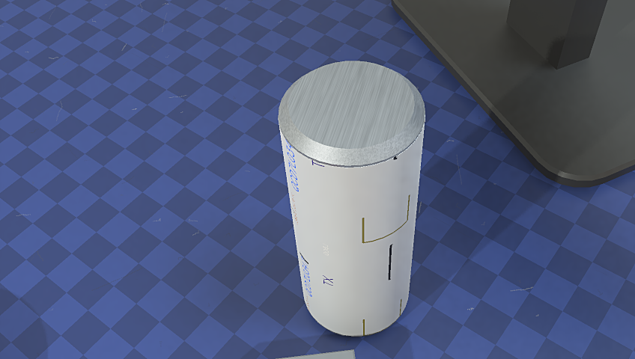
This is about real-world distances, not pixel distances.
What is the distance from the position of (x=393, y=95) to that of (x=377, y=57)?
224 millimetres

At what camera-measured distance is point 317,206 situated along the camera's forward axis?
251mm

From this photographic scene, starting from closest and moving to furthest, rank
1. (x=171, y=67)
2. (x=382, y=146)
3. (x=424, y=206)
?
(x=382, y=146) → (x=424, y=206) → (x=171, y=67)

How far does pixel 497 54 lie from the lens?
0.439 metres

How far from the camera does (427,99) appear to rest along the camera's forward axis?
0.431 meters

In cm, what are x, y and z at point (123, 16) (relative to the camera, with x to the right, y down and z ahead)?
(-14.5, -12.2, 50.5)

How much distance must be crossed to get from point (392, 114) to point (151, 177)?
208mm

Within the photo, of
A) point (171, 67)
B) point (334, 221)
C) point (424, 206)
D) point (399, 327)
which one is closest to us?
point (334, 221)

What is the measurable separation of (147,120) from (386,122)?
240 mm

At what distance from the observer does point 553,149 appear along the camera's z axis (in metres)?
0.385

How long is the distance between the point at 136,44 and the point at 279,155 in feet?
0.506

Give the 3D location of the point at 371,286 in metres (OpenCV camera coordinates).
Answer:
(0.023, 0.046, 0.290)

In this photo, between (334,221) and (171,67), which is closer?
(334,221)

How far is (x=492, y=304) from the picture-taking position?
1.102 ft

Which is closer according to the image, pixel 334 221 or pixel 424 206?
pixel 334 221

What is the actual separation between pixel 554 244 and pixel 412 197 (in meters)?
0.132

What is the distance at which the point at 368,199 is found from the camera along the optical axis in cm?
24.2

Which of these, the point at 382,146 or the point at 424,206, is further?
the point at 424,206

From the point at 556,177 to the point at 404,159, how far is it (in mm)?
175

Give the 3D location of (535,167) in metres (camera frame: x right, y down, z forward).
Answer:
(0.125, -0.007, 0.387)

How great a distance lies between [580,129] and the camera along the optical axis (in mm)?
393

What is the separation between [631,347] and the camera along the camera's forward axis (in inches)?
12.49

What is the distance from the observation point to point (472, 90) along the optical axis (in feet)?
1.389
